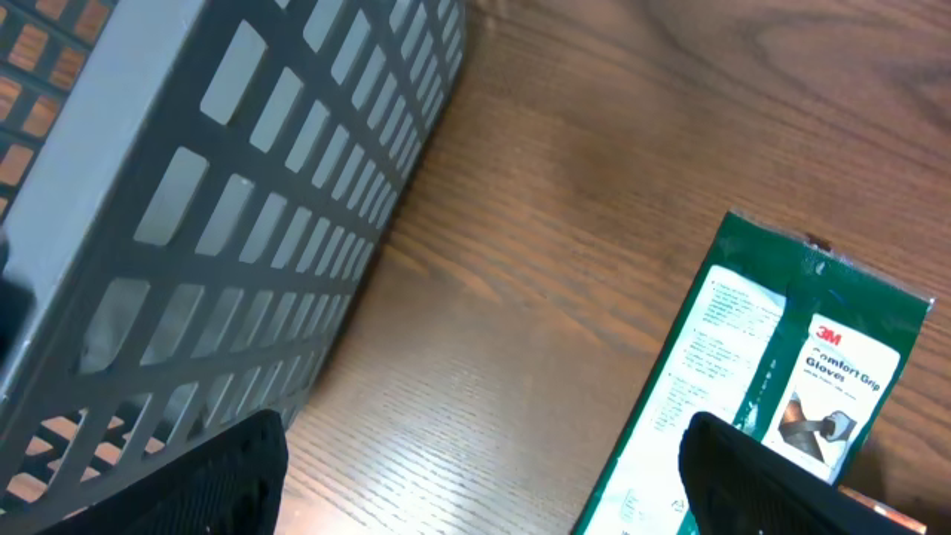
Operator: Sweeping left in the camera image, does the gripper travel away from or toward the packet at column 791, row 341? Return JSON.
Robot: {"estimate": "away from"}
Operator: Assuming grippers parked at each side edge of the image and the closer one picks things up, will the left gripper pick up the grey basket at column 216, row 180? Return JSON.
Robot: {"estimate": "yes"}
